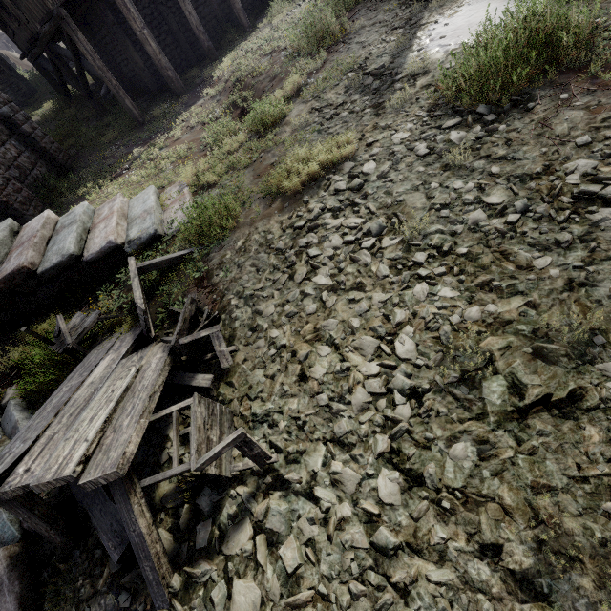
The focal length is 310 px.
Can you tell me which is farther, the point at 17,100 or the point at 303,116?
the point at 17,100

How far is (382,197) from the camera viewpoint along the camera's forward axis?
13.4ft

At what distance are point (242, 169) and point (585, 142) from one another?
546 centimetres

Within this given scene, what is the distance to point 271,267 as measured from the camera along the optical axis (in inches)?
167

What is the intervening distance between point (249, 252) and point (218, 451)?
2980 mm

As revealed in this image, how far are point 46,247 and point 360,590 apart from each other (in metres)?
7.73

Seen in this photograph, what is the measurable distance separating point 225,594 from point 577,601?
2247mm

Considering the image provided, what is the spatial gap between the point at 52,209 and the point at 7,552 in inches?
372

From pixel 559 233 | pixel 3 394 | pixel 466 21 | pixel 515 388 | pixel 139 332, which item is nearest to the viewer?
pixel 515 388

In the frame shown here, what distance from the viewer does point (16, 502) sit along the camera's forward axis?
8.76ft

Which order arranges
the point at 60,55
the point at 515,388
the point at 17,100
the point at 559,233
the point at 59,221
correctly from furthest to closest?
the point at 17,100 → the point at 60,55 → the point at 59,221 → the point at 559,233 → the point at 515,388

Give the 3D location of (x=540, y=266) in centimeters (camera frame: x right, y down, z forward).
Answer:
(205, -34, 266)

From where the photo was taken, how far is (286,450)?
107 inches

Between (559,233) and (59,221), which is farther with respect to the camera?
(59,221)

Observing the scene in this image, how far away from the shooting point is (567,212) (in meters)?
2.82

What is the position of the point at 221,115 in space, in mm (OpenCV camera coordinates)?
(-3040, -6819, 10992)

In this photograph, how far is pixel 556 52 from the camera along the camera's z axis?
4.20m

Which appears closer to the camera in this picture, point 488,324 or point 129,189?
point 488,324

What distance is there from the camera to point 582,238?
8.77 feet

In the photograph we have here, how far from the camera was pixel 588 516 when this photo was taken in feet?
5.82

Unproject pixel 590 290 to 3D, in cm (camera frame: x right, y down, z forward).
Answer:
(226, -12, 242)

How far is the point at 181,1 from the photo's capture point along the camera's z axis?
12.7 meters

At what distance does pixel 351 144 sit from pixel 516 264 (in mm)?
3381
